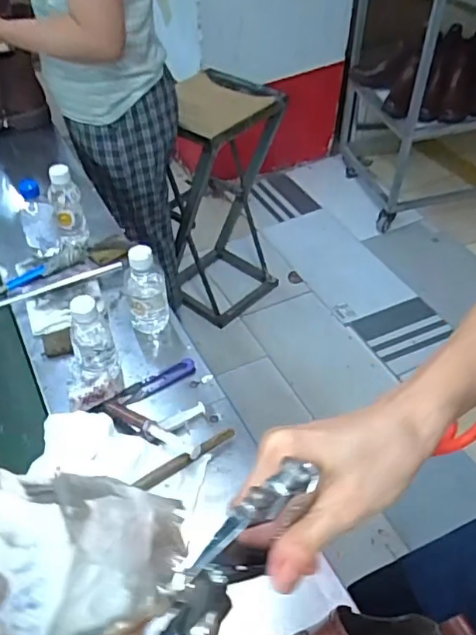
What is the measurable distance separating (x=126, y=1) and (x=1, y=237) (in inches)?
20.75

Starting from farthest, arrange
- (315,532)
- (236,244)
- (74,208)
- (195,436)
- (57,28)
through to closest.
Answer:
1. (236,244)
2. (57,28)
3. (74,208)
4. (195,436)
5. (315,532)

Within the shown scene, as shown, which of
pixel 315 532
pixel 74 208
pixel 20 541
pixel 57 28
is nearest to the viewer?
pixel 20 541

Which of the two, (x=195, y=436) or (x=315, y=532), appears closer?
(x=315, y=532)

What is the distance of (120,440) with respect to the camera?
66.1 centimetres

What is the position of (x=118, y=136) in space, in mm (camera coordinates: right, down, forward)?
(-283, -413, 1329)

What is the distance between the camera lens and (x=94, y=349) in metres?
0.729

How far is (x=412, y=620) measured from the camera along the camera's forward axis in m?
0.411

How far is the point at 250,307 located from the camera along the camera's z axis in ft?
6.787

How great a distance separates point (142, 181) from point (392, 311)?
42.93 inches

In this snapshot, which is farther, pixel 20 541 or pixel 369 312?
pixel 369 312

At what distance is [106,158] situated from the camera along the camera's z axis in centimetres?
135.7

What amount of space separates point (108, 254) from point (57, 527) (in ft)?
2.583

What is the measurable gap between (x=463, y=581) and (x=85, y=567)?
47.7 cm

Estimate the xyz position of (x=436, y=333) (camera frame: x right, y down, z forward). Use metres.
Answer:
(0.679, 0.067, 2.005)

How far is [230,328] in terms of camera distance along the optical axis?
77.93 inches

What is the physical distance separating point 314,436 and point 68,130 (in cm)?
124.9

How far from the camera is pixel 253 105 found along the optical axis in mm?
1616

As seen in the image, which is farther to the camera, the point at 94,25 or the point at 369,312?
the point at 369,312

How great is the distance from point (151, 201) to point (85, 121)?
0.247m

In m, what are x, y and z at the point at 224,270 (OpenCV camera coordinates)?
(-0.061, -0.179, 2.265)

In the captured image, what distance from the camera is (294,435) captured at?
0.938ft

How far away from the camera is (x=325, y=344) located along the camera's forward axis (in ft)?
6.439
